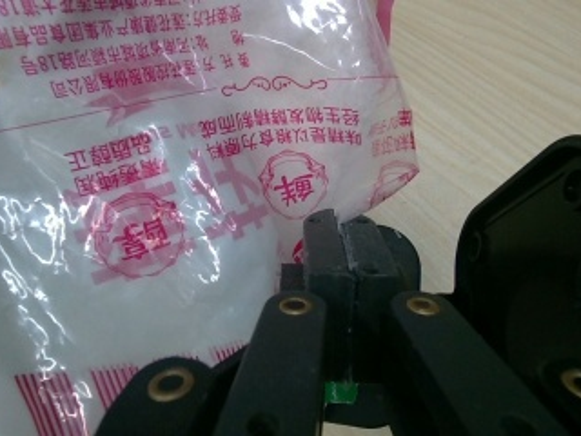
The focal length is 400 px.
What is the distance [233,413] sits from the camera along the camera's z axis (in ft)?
0.162

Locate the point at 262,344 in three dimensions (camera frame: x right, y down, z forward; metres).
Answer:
(-0.004, 0.020, 0.063)

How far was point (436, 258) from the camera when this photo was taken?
0.752 feet

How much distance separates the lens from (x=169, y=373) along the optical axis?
5.8 cm

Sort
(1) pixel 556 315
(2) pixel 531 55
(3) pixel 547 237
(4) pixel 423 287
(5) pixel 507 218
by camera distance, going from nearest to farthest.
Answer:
1. (1) pixel 556 315
2. (3) pixel 547 237
3. (5) pixel 507 218
4. (4) pixel 423 287
5. (2) pixel 531 55

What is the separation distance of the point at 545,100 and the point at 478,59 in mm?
53

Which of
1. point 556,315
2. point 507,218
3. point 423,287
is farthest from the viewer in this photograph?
point 423,287

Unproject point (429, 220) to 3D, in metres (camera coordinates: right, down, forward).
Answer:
(0.085, 0.002, 0.238)

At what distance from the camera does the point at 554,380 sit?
53 mm

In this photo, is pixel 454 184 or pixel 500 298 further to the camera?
pixel 454 184

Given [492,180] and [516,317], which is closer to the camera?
[516,317]

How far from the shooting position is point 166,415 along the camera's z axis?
50 millimetres

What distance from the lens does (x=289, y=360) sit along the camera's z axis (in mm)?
59

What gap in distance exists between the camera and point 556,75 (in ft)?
0.846

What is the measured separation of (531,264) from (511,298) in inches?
0.50

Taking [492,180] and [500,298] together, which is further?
[492,180]

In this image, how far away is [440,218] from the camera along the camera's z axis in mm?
237

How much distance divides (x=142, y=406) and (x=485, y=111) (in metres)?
0.271

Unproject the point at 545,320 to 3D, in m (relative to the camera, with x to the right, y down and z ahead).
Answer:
(0.048, 0.019, 0.073)

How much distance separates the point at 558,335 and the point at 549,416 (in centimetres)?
2.8

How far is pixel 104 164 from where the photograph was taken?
5.38 inches

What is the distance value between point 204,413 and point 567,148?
0.291 ft
